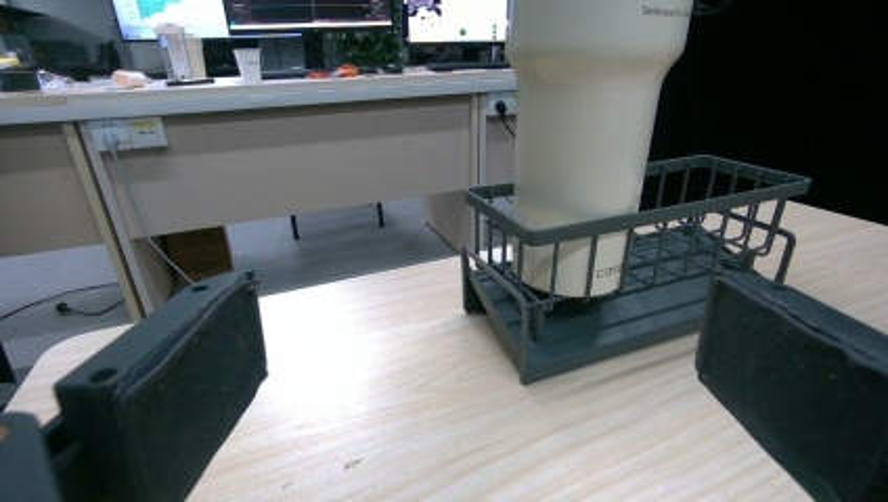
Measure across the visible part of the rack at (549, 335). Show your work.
Actual size ≈ 24.9 cm
Opposite edges: (463, 291), (795, 243)
Size in pixels = √((795 - 463)² + (291 - 243)²) = 335 px
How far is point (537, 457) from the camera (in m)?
0.24
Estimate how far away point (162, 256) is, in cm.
156.1
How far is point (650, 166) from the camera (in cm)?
37.8
